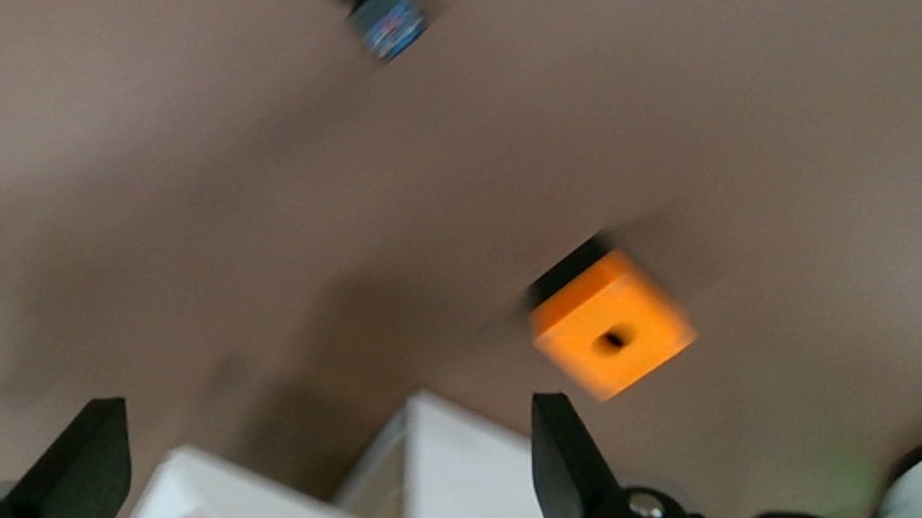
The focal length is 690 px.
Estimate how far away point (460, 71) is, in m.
0.479
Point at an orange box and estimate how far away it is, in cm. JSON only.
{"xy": [607, 323], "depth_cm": 47.9}
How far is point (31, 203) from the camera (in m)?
0.554
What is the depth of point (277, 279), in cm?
56.4
